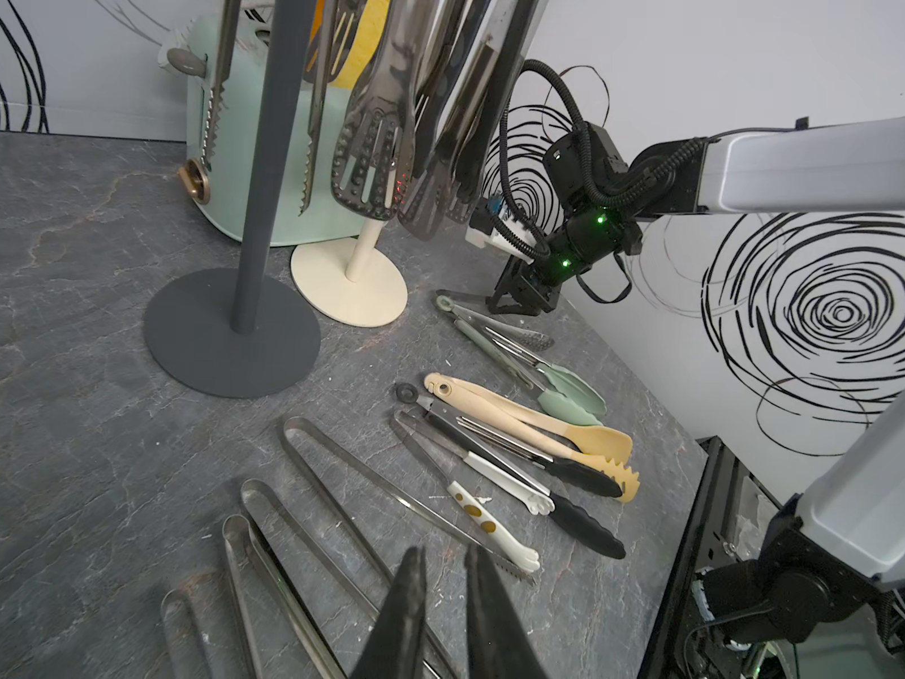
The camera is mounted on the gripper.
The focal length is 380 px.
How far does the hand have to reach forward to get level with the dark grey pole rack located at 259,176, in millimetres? Approx. 202 mm.
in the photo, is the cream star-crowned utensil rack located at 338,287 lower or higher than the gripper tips In the photo, the cream star-crowned utensil rack located at 338,287 appears higher than the gripper tips.
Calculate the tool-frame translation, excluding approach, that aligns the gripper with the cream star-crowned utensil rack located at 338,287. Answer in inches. In the end effector's frame, pointing the fingers straight at the cream star-crowned utensil rack located at 338,287 calls for a shift of 5 in to the left and 2 in down.
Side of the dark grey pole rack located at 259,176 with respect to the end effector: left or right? Hmm, left.
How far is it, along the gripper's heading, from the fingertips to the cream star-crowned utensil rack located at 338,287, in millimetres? It's 350 mm.
